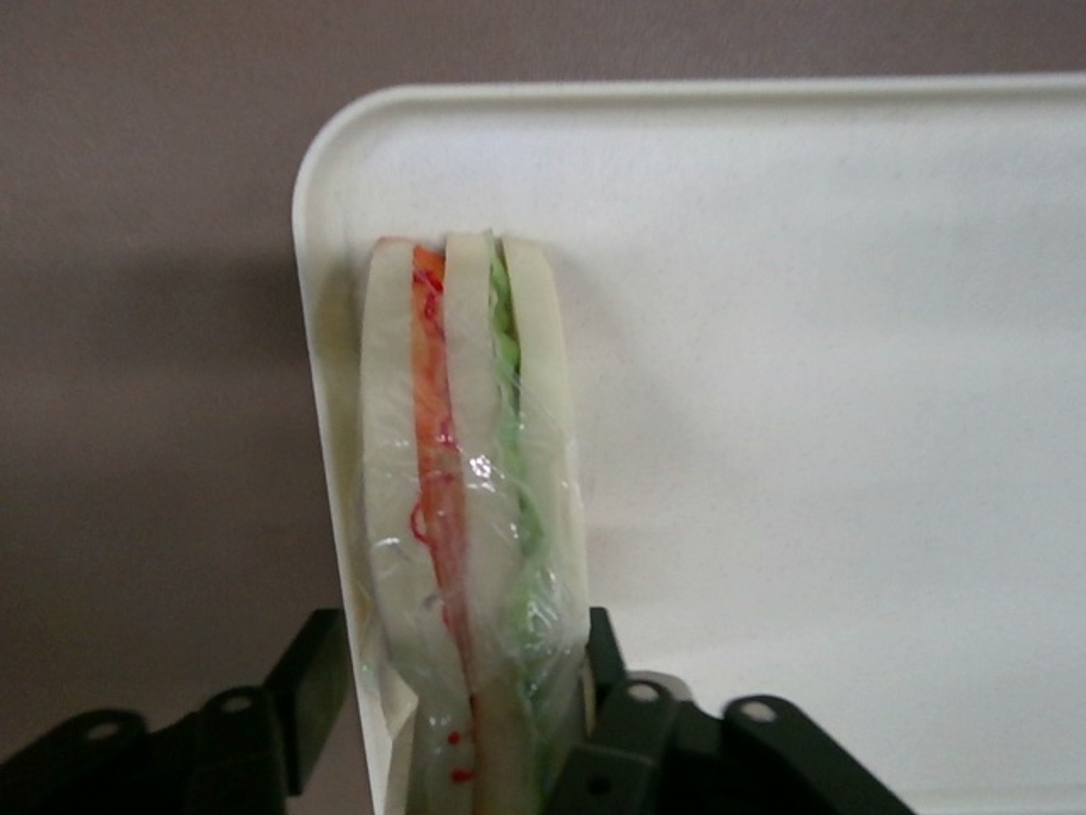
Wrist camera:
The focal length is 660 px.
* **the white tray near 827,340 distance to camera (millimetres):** 201
